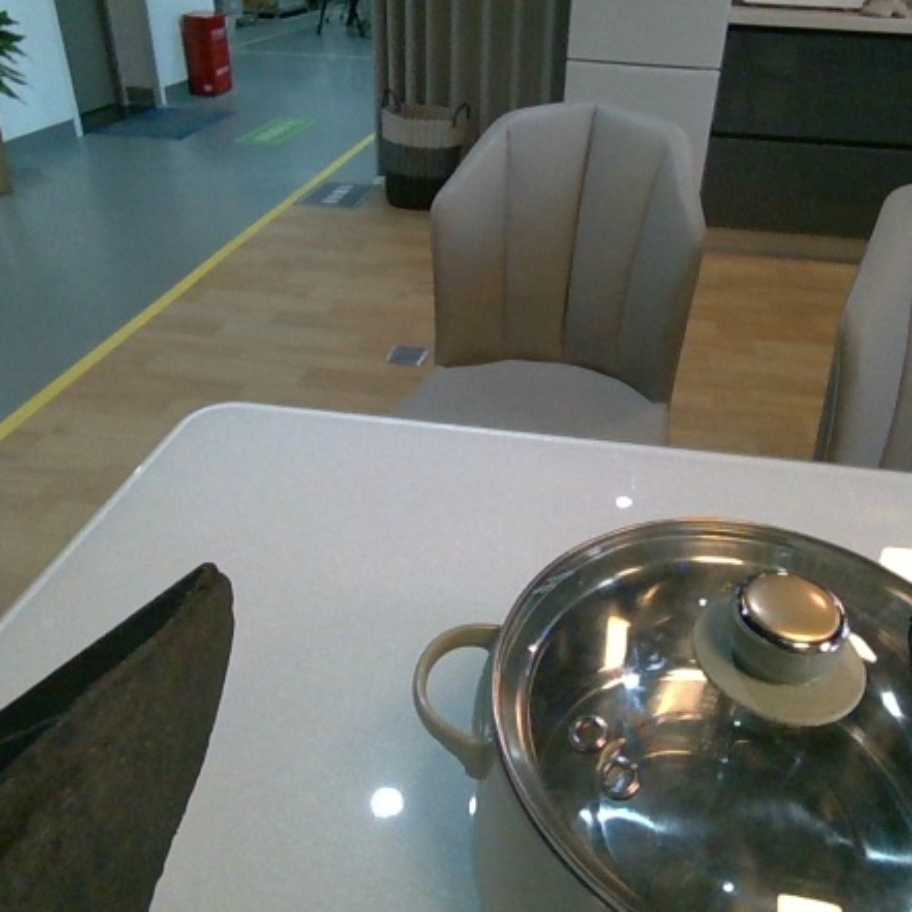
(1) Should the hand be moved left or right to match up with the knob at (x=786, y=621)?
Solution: right
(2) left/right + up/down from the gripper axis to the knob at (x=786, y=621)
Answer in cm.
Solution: 10.6 centimetres right; 15.6 centimetres down
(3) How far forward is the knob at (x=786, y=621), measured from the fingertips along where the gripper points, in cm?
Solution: around 16.2 centimetres
